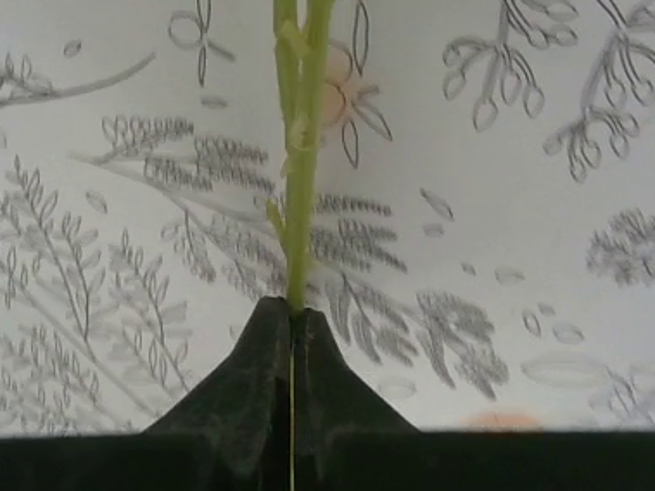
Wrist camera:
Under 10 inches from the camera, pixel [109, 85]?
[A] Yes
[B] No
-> [A]
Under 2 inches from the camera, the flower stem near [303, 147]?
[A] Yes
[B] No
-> [B]
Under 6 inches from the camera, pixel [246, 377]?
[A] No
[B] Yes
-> [B]
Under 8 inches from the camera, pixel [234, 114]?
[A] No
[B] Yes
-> [B]
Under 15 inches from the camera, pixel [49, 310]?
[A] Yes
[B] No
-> [A]
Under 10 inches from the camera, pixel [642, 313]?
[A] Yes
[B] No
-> [A]
